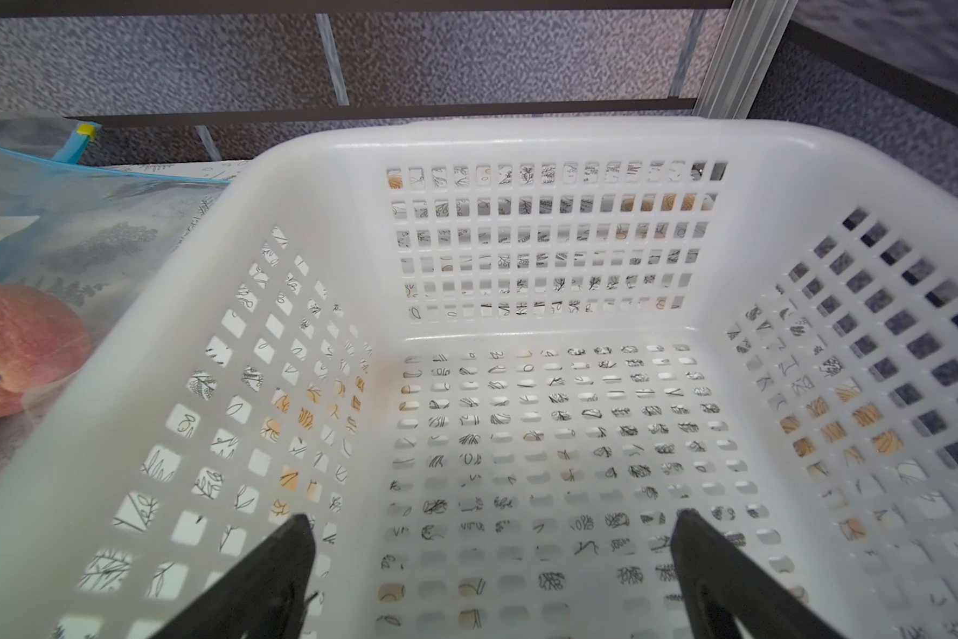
Before grasping the white basket at pixel (526, 145), what lateral and vertical alignment move is needed? Reply in plain English.

Needs 1.7 cm right and 8.3 cm up to point at the white basket at pixel (526, 145).

Distance the end effector must still advance to draw level with the white basket at pixel (526, 145)? Reply in plain English.

13.3 cm more.

